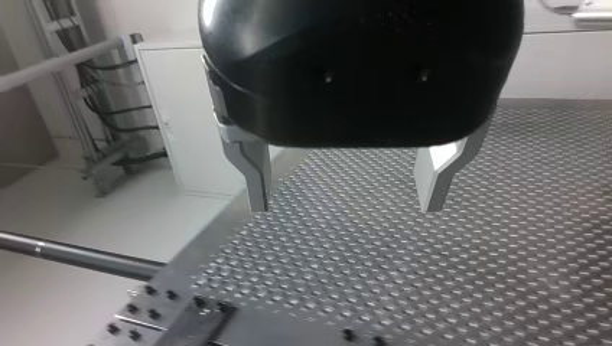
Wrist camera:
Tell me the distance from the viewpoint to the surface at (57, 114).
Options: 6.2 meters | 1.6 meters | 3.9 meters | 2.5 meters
2.5 meters
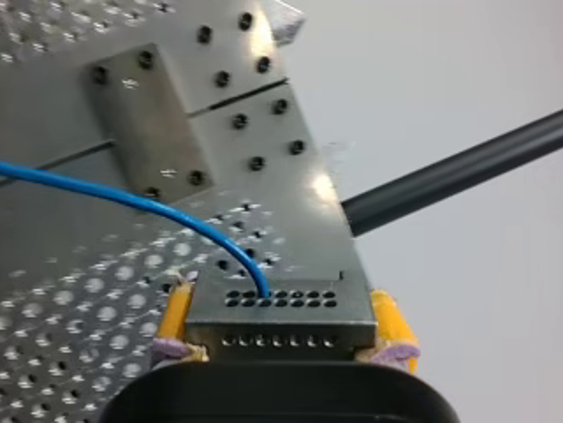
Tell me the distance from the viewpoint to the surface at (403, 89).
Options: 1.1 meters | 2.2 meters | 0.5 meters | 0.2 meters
1.1 meters
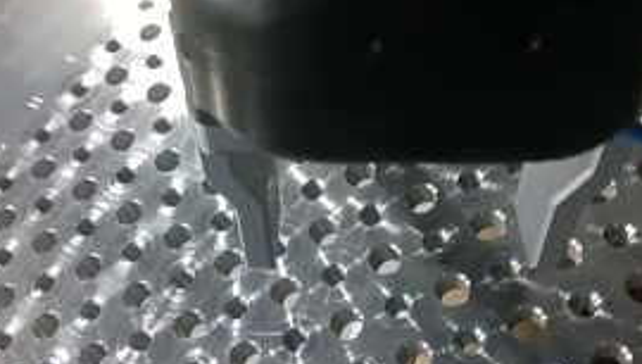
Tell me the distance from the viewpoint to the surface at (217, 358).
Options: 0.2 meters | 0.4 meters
0.2 meters
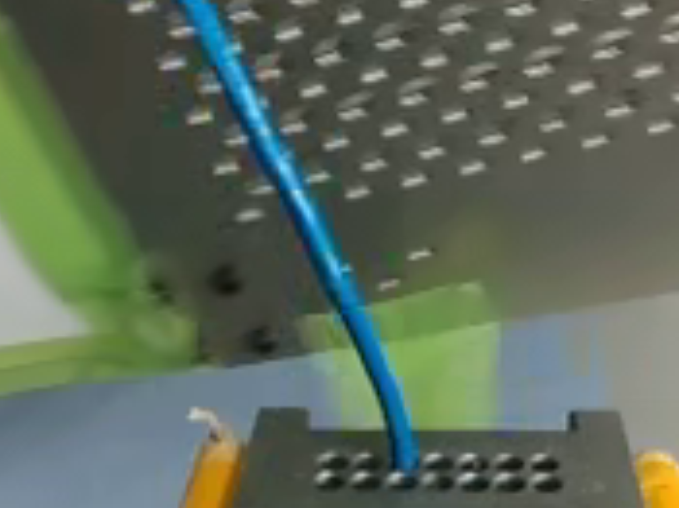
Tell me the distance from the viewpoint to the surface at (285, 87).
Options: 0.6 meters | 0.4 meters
0.4 meters
